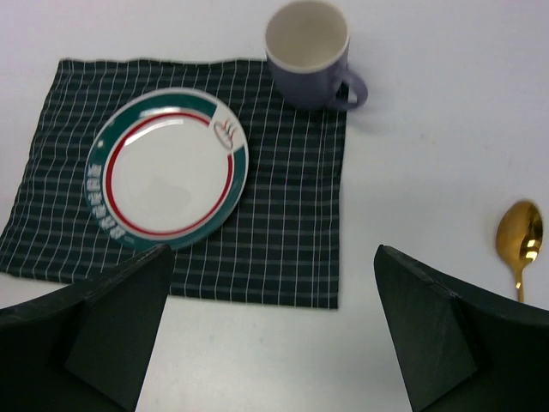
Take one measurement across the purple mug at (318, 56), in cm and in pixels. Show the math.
Real size ≈ 7.6 cm
Opposite edges: (271, 71), (348, 48)
Apparent size = √((348 - 271)² + (71 - 48)²) = 80 px
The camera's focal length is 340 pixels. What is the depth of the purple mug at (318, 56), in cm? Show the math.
Distance from the camera = focal length · real size / apparent size = 340 · 7.6 / 80 = 32.3 cm
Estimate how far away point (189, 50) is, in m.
0.452
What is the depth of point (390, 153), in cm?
38.0
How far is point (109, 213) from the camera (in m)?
0.391
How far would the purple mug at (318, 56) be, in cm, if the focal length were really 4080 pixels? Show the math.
Distance from the camera = focal length · real size / apparent size = 4080 · 7.6 / 80 = 387.6 cm
